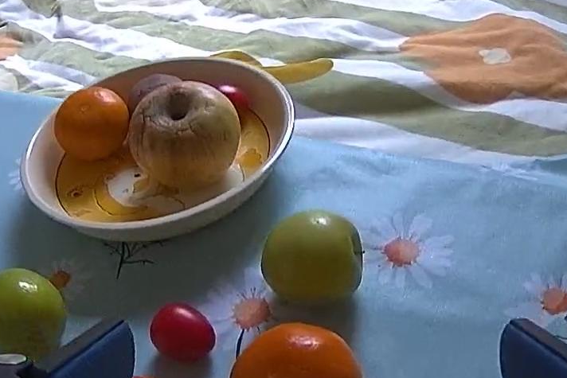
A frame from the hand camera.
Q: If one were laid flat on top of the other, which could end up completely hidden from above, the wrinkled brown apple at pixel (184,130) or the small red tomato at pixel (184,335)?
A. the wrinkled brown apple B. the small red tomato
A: B
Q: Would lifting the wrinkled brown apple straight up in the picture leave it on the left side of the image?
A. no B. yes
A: B
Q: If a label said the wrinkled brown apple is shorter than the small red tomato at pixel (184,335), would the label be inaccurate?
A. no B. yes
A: B
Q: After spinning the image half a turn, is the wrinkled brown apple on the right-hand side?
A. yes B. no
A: A
